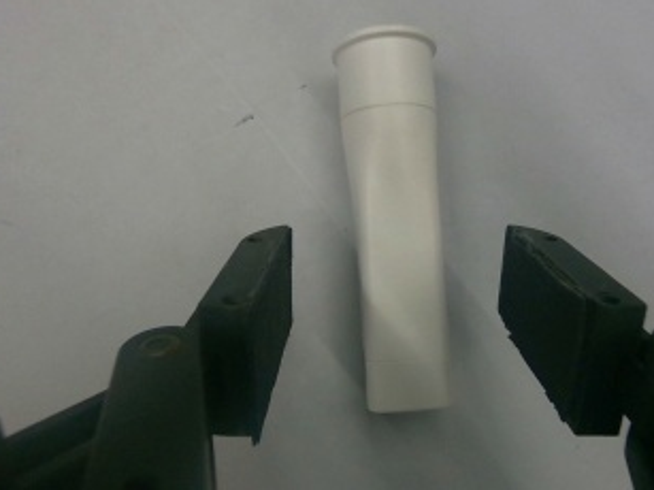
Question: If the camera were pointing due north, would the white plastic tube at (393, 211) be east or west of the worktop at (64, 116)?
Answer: East.

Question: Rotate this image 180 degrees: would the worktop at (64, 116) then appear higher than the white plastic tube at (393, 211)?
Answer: No.

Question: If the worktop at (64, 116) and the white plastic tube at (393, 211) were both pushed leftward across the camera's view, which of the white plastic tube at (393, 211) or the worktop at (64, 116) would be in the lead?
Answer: The worktop.

